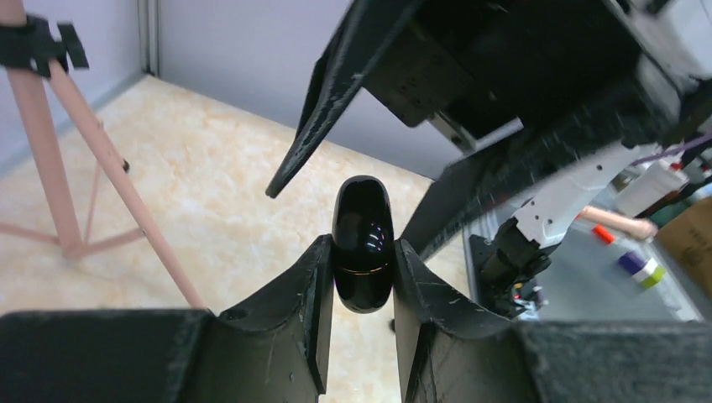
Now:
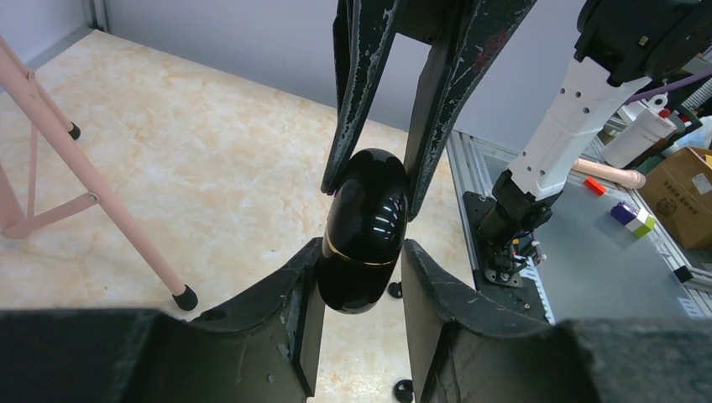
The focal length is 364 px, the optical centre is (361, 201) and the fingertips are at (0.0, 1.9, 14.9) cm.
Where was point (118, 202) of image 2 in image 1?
[157, 230]
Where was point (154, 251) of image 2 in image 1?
[186, 277]
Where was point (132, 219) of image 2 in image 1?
[167, 246]
